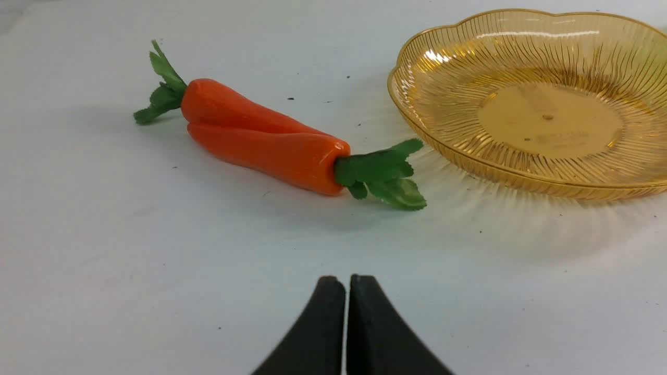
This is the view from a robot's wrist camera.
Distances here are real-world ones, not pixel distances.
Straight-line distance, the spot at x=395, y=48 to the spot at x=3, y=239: 382 mm.
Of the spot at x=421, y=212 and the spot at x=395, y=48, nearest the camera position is the spot at x=421, y=212.
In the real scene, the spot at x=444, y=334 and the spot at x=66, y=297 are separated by 215 mm, point to point.
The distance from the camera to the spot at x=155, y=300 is 270 mm.
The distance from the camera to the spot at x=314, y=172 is 305 mm.
